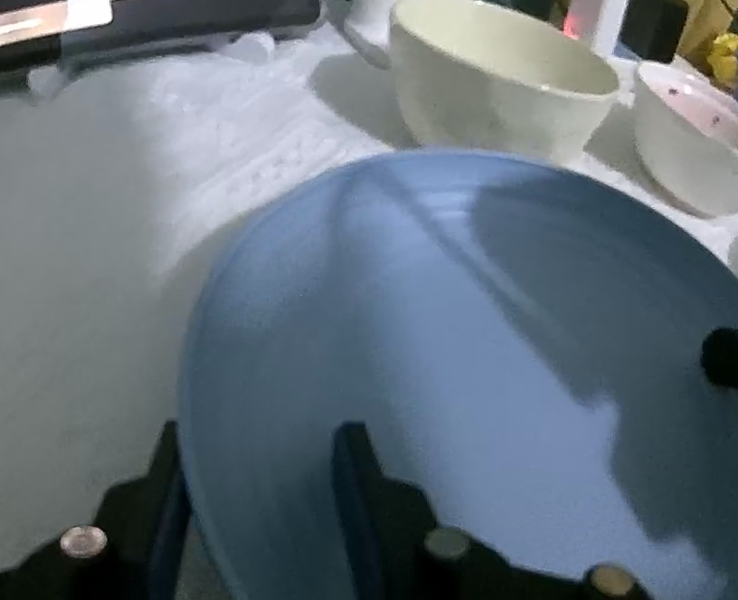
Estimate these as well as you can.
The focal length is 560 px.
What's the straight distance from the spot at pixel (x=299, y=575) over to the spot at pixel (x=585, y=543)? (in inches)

around 3.0 in

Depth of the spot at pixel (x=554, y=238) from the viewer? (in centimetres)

around 19.4 cm

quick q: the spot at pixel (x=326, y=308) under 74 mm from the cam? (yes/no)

no

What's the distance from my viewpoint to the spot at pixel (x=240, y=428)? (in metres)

around 0.119 m

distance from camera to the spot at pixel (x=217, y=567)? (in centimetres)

around 8.4 cm

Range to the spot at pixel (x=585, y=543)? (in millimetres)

around 126 mm

